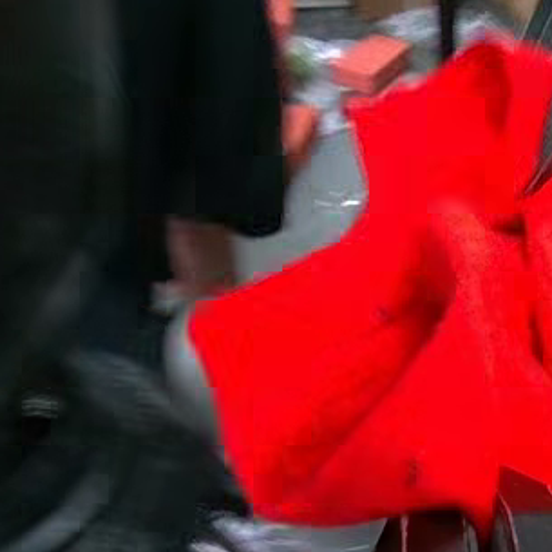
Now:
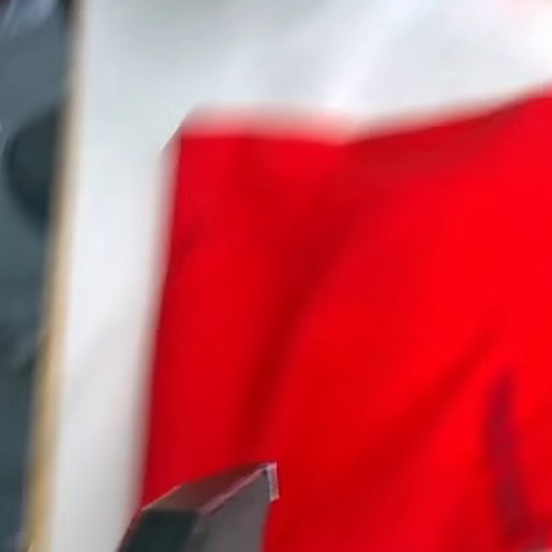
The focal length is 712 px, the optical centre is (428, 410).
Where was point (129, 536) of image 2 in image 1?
on the gripper
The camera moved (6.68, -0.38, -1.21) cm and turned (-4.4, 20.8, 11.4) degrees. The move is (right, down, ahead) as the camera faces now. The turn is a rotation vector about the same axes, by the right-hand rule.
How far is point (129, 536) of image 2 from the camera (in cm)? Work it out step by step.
In image 1: it moves with the camera, so can't triangulate
Estimated depth: about 7.5 cm
